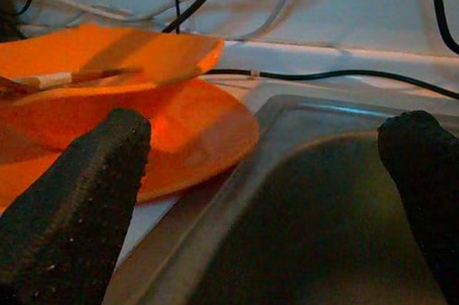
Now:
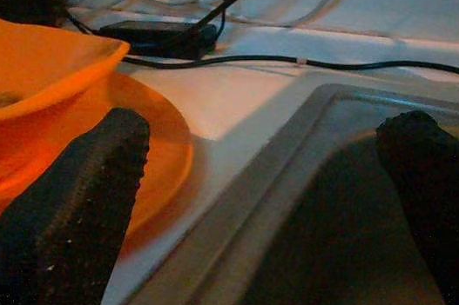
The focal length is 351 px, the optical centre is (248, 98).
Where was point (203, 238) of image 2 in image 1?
[149, 252]
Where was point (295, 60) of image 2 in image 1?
[249, 72]
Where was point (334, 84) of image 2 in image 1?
[285, 95]
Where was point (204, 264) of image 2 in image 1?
[149, 277]
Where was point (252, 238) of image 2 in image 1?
[197, 249]
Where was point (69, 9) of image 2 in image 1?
[21, 27]
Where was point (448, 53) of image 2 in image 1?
[388, 61]
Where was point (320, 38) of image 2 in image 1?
[271, 51]
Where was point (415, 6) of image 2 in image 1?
[357, 19]
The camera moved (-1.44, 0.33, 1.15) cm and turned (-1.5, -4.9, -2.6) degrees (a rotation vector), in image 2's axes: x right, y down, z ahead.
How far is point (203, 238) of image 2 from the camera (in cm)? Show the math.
Match in image 1: (149, 252)
Lens distortion: small
Without the rotation = (149, 252) rotated by (1.5, 4.9, 2.6) degrees = (175, 234)
Shift in x = 175 - 203 = -28 px
Pixels from centre = 175 - 248 = -73 px
Depth = (focal length · move right - pixels from centre · move ahead) / shift = (351 · (-1.44) - (-73) · 1.15) / (-28) = (-505.44 - (-83.95)) / (-28) = -421.49 / (-28) = 15.1 cm
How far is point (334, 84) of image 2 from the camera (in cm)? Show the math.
Match in image 1: (285, 95)
Lens distortion: small
Without the rotation = (285, 95) rotated by (1.5, 4.9, 2.6) degrees = (316, 88)
Shift in x = 316 - 334 = -18 px
Pixels from centre = 316 - 248 = 68 px
Depth = (focal length · move right - pixels from centre · move ahead) / shift = (351 · (-1.44) - 68 · 1.15) / (-18) = (-505.44 - 78.2) / (-18) = -583.64 / (-18) = 32.4 cm
